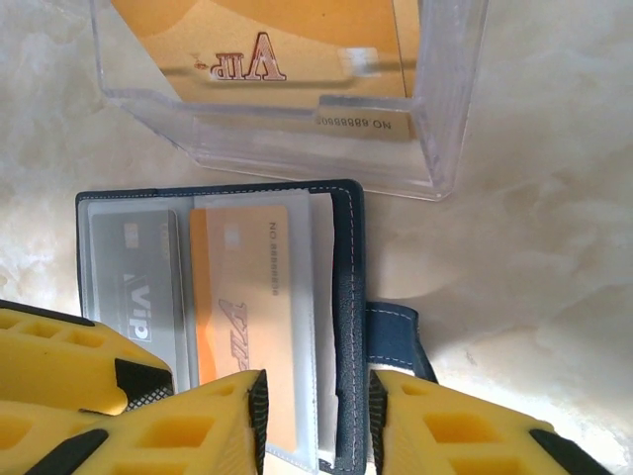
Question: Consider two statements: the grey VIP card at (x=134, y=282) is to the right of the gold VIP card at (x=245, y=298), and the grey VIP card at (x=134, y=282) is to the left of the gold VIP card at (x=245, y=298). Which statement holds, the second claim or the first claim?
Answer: the second claim

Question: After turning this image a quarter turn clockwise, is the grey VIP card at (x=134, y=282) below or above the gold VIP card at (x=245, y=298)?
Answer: above

